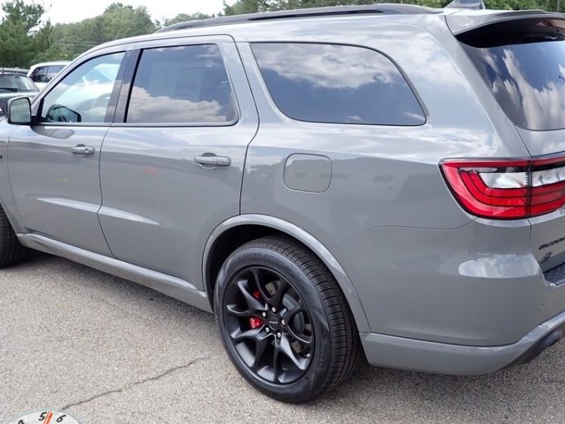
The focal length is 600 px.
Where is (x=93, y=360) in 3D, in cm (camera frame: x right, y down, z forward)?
(-102, 81, 331)

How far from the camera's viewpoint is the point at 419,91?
2.41m

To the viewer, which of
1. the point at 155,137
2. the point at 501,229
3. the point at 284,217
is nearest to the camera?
the point at 501,229

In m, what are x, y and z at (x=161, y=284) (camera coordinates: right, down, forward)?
(-0.69, 0.41, 3.47)

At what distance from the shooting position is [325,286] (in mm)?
2620

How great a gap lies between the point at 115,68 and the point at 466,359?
267cm

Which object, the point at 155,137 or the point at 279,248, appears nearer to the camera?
the point at 279,248

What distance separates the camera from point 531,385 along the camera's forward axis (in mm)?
2994

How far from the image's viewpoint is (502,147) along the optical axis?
2.19 meters

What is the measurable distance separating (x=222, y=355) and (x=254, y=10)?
117 ft

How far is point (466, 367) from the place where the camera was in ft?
7.83

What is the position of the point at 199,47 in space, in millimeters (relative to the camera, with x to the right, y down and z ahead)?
(-453, -900, 3273)

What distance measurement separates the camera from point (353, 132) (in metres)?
2.52

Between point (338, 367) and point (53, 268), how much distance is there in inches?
118

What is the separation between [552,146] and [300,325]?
52.2 inches

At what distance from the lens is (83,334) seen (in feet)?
11.9

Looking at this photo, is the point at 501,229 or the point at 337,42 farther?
the point at 337,42

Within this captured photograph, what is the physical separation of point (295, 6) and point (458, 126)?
3553 centimetres

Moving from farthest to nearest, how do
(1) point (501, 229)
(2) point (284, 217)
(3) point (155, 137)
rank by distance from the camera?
(3) point (155, 137)
(2) point (284, 217)
(1) point (501, 229)

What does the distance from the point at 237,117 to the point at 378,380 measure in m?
1.51

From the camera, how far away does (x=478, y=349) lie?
7.67ft

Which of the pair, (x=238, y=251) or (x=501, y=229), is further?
(x=238, y=251)

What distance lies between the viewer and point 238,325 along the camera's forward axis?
308 centimetres
